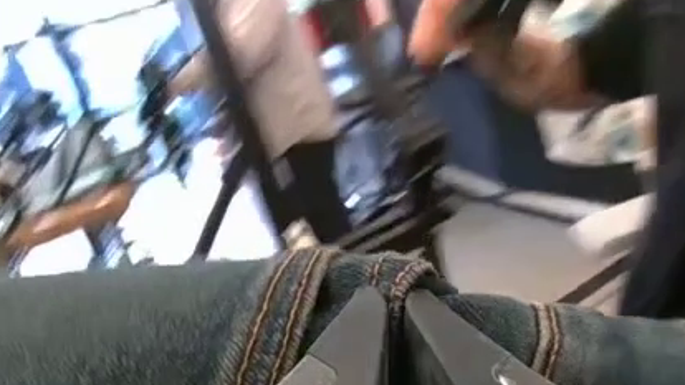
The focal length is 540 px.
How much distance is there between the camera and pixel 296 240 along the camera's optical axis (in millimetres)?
816

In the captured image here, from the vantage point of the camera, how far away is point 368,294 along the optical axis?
0.326 feet

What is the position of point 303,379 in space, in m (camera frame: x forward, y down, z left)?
(0.067, 0.024, 0.005)

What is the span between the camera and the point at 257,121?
75.9 centimetres

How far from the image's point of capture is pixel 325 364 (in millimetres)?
71

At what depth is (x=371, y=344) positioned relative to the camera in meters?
0.08

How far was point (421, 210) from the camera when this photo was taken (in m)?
0.94

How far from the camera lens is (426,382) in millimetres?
79

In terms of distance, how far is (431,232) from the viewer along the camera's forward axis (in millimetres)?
955

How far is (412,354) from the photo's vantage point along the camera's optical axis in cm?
8.6
